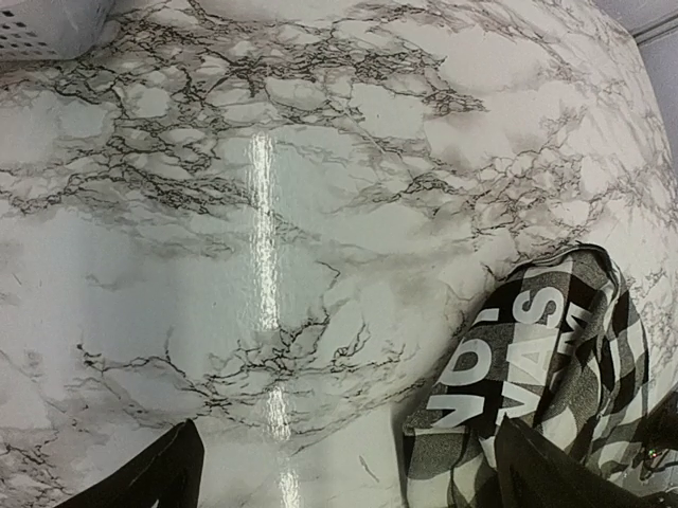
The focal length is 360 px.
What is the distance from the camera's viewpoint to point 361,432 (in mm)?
211

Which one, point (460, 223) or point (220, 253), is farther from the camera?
point (460, 223)

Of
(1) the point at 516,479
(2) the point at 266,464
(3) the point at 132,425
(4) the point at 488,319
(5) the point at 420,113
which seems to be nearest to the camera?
(1) the point at 516,479

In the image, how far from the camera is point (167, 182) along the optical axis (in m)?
0.179

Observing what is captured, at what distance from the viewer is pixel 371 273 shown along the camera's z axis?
0.220 metres

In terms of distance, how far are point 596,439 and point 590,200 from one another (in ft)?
0.830

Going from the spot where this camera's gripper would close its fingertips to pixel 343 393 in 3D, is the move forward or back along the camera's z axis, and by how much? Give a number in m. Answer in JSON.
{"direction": "forward", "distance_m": 0.115}

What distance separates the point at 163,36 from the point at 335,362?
0.774 feet

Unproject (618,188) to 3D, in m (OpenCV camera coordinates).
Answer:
(0.341, -0.090, 0.352)

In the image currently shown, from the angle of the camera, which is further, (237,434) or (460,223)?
(460,223)

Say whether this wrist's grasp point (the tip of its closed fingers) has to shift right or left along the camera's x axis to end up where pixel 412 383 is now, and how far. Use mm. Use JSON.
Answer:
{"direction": "right", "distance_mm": 44}

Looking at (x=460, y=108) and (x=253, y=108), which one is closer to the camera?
(x=253, y=108)

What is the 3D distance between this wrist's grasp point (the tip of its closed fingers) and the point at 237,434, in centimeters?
12.0

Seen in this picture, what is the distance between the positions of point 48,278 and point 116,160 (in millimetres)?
77

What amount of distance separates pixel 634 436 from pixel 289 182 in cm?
44.3

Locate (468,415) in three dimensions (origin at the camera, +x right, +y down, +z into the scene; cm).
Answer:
(6.9, 8.7, 18.1)

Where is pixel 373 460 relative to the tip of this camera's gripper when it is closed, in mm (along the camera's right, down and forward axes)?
(17, 80, 119)

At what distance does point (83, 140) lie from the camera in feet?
0.528

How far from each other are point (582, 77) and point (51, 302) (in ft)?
1.859

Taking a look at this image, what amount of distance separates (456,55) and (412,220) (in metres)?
0.161

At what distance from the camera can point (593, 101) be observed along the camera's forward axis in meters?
0.352

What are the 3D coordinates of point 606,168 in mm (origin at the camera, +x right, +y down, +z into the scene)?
(315, -111, 343)

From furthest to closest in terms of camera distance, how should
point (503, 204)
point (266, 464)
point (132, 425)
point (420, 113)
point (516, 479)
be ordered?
point (503, 204) → point (420, 113) → point (266, 464) → point (132, 425) → point (516, 479)

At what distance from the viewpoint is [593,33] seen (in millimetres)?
390

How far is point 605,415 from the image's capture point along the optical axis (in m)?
0.240

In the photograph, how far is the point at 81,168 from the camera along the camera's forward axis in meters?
0.160

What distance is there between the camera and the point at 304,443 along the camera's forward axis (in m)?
0.197
